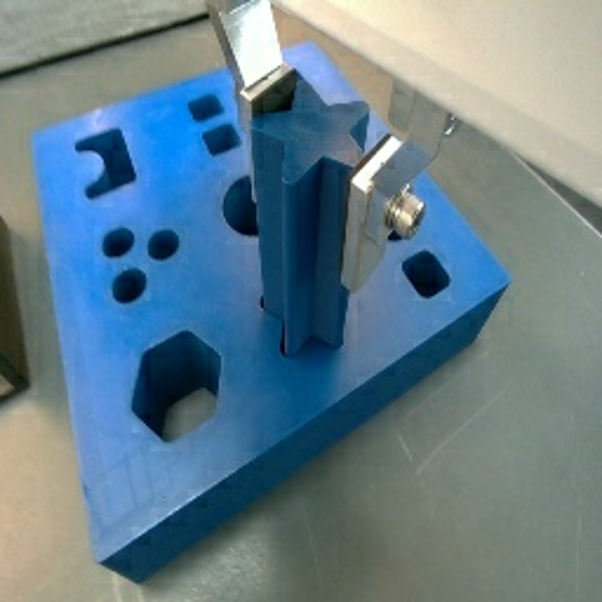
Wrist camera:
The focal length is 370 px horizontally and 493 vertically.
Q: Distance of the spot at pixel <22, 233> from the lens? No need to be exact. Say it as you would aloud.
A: twenty-eight centimetres
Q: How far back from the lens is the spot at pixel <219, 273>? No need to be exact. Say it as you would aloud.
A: twenty centimetres
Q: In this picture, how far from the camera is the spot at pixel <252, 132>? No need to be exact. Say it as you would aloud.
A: thirteen centimetres
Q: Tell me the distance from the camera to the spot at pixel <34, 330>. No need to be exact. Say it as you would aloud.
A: twenty-four centimetres
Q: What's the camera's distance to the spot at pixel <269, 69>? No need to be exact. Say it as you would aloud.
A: thirteen centimetres
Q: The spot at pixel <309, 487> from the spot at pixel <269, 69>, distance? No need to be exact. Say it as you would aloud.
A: sixteen centimetres
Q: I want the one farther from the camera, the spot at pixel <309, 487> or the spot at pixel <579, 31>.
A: the spot at pixel <309, 487>
